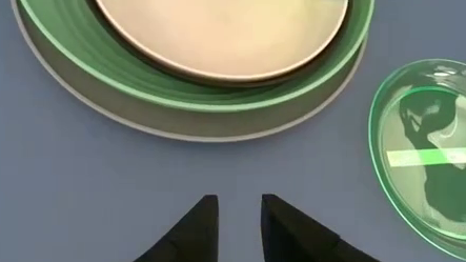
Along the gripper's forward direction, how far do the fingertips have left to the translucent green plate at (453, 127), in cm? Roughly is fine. 15 cm.
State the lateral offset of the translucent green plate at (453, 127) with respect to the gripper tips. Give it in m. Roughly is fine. 0.18 m right.
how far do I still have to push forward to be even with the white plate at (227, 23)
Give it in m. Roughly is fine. 0.15 m.
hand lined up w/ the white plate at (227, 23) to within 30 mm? Nope.
